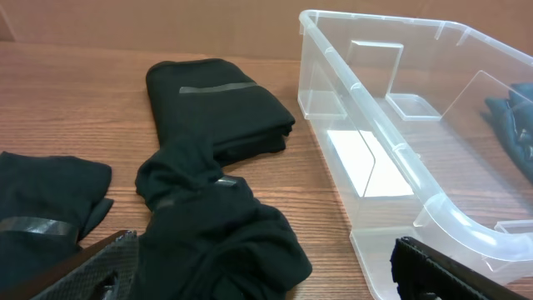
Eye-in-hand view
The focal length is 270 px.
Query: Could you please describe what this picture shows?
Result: Several dark pieces of fabric lie on a wooden surface beside a clear plastic bin, with some blue fabric at the right and dark gripper tips at the bottom edge.
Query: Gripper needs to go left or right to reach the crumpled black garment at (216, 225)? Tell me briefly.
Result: From the hand's current position, the crumpled black garment at (216, 225) is to the left.
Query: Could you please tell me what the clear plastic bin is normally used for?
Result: It is normally used for storing or carrying things.
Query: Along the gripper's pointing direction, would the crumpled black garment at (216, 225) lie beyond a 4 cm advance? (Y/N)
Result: Y
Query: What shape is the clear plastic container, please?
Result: Rectangular with rounded corners
